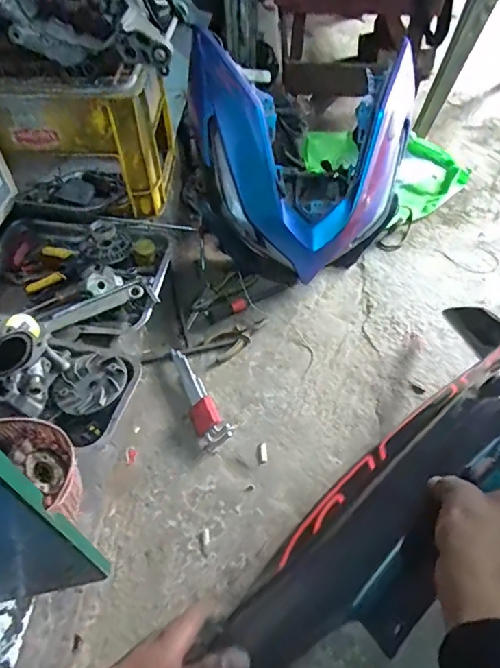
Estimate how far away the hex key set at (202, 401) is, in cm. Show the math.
Edges: (170, 351), (229, 438)
Real span across the view ≈ 18.9 cm
Span in the image = √((229 − 170)² + (438 − 351)²) = 105 px
Focal length ≈ 490 px
Depth = focal length × real span / span in the image = 490 × 18.9 / 105 = 88.2 cm
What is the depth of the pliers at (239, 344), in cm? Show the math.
Edges: (203, 345), (267, 318)
Real span across the view ≈ 13.9 cm
Span in the image = √((267 − 203)² + (345 − 318)²) = 69 px
Depth = focal length × real span / span in the image = 490 × 13.9 / 69 = 98.7 cm
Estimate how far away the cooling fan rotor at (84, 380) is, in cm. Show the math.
Edges: (52, 384), (126, 384)
Real span across the view ≈ 11.2 cm
Span in the image = 126 − 52 = 74 px
Depth = focal length × real span / span in the image = 490 × 11.2 / 74 = 74.2 cm
